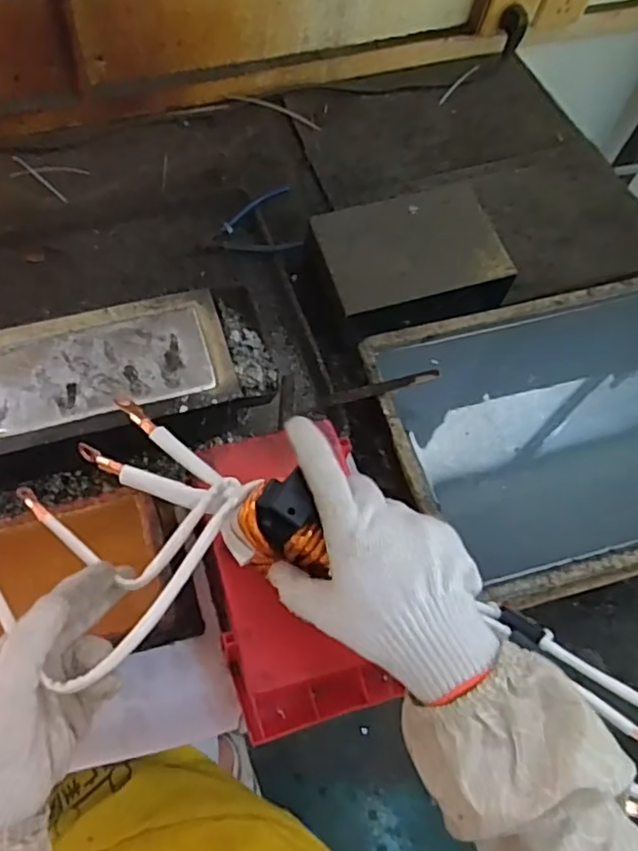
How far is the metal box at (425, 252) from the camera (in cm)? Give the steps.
Endpoints: (319, 283), (500, 239)
Physical size: about 22.6 cm
Size in pixels = sqrt((500 - 319)^2 + (283 - 239)^2) = 186 px
Focal length: about 620 px
Depth = focal length * physical size / size in pixels = 620 * 22.6 / 186 = 75.3 cm
